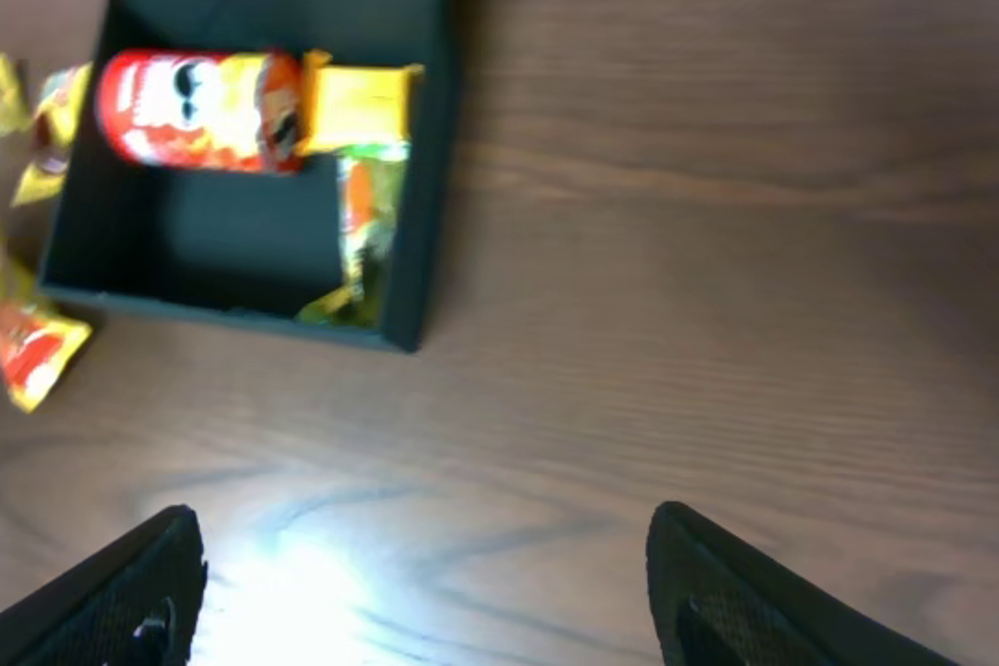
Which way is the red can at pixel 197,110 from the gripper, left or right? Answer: left
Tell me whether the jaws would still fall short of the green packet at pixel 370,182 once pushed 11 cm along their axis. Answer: yes
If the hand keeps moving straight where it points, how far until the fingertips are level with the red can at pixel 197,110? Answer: approximately 27.7 cm
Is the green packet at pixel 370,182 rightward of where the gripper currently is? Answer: no
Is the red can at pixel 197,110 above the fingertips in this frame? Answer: yes
